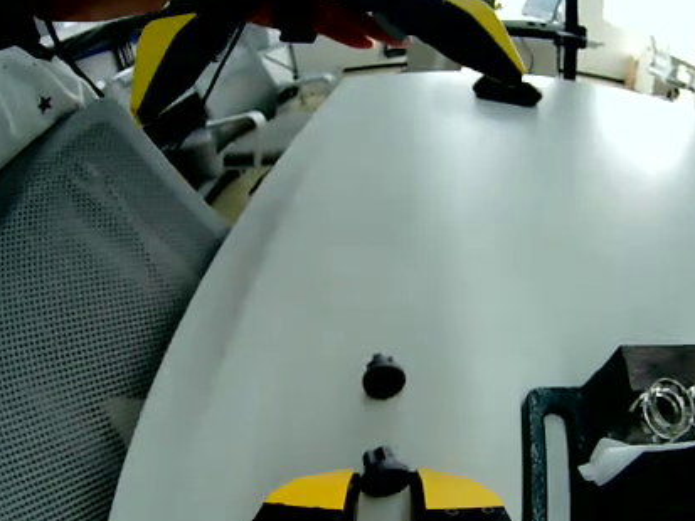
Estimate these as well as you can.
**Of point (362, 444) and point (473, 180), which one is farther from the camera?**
Point (473, 180)

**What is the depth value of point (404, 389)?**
14.9 cm

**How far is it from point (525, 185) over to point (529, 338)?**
15.0 cm

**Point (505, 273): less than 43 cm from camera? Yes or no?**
Yes

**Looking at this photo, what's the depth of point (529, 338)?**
15.5 cm

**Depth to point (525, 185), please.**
25.5 cm

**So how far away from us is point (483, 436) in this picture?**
12.5 cm

